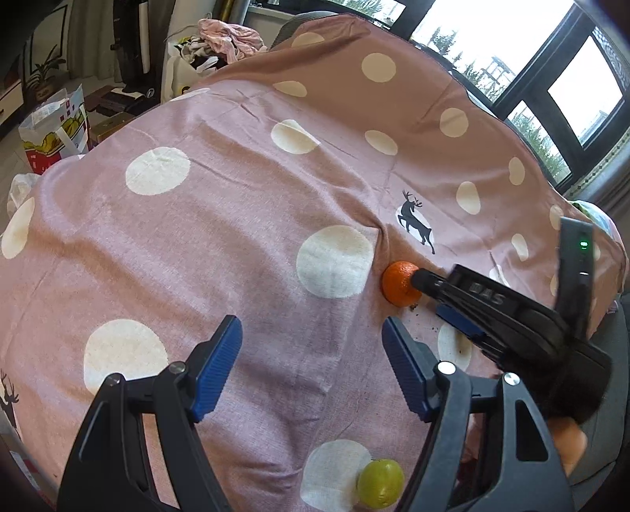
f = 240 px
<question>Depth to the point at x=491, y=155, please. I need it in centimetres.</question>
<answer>38.2 cm</answer>
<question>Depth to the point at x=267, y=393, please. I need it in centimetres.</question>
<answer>13.5 cm</answer>
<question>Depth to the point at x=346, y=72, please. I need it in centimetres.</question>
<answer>36.5 cm</answer>
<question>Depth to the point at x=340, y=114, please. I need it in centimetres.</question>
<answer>38.1 cm</answer>
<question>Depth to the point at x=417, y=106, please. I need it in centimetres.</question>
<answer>37.7 cm</answer>
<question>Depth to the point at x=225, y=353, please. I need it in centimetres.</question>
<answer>9.2 cm</answer>
